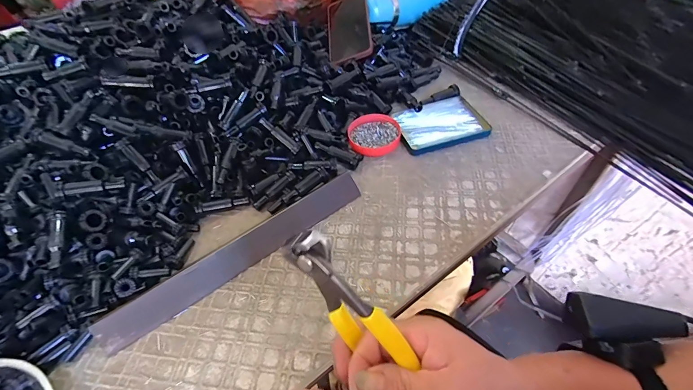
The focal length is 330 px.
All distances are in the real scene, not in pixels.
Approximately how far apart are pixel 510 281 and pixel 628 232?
1.079 ft

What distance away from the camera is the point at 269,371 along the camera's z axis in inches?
11.98

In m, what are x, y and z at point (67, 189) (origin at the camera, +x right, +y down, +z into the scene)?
(-0.314, -0.006, 0.369)

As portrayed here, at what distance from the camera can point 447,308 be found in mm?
1005

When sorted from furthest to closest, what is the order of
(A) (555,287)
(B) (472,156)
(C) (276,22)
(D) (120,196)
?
(A) (555,287) → (C) (276,22) → (B) (472,156) → (D) (120,196)

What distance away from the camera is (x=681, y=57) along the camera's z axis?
18.62 inches

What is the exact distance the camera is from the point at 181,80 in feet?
1.540

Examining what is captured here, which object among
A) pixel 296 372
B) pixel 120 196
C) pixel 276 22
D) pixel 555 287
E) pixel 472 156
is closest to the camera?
pixel 296 372

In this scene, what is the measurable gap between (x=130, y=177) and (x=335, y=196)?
0.257 m

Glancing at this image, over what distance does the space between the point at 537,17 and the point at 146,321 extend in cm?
70.6

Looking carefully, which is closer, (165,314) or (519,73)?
(165,314)

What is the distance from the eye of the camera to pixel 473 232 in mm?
381

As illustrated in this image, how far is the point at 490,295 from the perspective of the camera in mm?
1004

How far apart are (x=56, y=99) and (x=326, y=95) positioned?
0.369 meters

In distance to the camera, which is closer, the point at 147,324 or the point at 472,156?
the point at 147,324

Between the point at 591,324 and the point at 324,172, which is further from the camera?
the point at 324,172

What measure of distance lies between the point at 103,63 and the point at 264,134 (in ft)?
0.838

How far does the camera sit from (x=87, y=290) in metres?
0.348

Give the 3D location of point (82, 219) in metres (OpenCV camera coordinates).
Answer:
(-0.293, 0.027, 0.365)

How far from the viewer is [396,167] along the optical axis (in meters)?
0.464

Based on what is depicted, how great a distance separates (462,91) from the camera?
1.924ft

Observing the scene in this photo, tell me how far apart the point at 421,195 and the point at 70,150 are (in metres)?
0.442

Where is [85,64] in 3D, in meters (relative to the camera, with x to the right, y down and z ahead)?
(-0.352, -0.177, 0.443)
